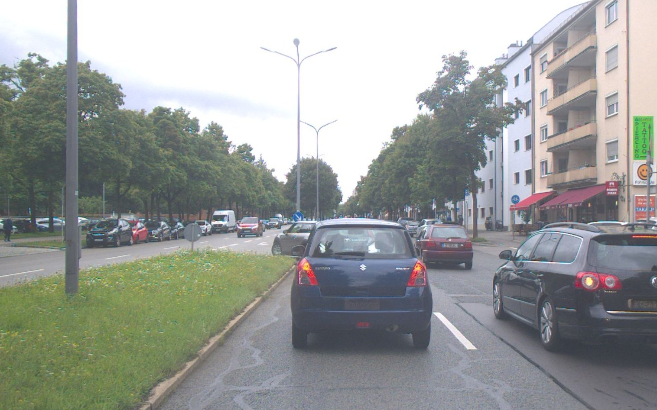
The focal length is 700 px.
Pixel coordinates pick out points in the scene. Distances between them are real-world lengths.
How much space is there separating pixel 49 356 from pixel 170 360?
1.10 m

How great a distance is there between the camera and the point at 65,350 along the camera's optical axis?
272 inches

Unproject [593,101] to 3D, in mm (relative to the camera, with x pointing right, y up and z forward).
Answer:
(18433, 6824, 47958)

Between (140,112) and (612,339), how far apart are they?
51.4 m

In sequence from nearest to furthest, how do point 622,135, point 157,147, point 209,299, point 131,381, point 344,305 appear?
point 131,381 < point 344,305 < point 209,299 < point 622,135 < point 157,147

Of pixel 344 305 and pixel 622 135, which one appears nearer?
pixel 344 305

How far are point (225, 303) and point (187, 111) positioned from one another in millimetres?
62430

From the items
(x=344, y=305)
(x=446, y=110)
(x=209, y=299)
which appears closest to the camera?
(x=344, y=305)

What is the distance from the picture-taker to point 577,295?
7.36 m

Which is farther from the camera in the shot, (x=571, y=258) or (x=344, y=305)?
(x=344, y=305)

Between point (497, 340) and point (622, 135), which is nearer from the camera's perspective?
point (497, 340)

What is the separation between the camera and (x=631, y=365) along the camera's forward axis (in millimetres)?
6495

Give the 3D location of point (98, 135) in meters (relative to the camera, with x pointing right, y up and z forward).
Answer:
(-13.84, 3.99, 42.86)

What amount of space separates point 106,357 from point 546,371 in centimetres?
428

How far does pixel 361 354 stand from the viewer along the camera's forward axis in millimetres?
7743

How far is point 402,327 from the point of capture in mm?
7948

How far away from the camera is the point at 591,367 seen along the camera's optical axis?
7.10 metres

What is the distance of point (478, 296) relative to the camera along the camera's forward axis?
13.9m

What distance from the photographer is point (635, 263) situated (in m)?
6.89

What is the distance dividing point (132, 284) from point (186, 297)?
2.63 metres

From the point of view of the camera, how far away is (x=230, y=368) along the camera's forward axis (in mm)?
7093

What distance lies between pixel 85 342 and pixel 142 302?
9.01 ft

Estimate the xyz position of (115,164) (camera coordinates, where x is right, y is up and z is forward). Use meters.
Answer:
(-13.52, 2.43, 45.05)
